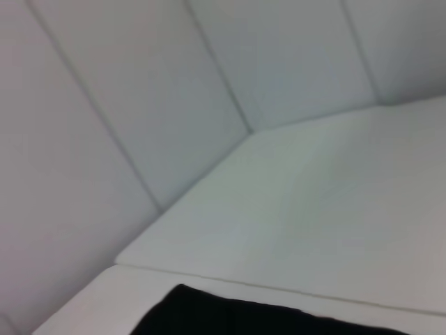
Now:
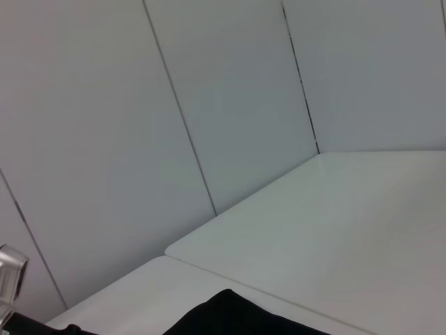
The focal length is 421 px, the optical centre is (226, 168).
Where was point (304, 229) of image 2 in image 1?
[246, 208]
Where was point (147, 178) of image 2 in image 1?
[80, 190]
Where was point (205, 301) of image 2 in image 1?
[161, 301]
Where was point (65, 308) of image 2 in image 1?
out of view
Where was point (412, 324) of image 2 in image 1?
[353, 276]
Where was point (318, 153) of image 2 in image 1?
[250, 132]
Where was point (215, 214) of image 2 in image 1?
[160, 212]
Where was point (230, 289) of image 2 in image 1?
[182, 284]
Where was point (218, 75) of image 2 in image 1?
[134, 72]
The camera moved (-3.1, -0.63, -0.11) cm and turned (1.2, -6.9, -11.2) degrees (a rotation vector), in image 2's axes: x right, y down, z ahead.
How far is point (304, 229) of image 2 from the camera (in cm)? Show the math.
In image 1: (246, 208)
Lens distortion: small
With the camera's turn undone = (246, 208) rotated by (-1.2, 6.9, 11.2) degrees = (288, 226)
Shift in x = 288 − 304 = -16 px
Pixels from centre = 288 − 226 = 62 px
Depth = (focal length × move right − pixels from centre × move ahead) / shift = (421 × (-3.1) − 62 × (-0.11)) / (-16) = (-1305.1 − (-6.82)) / (-16) = -1298.28 / (-16) = 81.1 cm
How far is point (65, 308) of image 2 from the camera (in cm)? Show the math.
In image 1: out of view, so can't triangulate
Estimated depth ≈ 87.2 cm
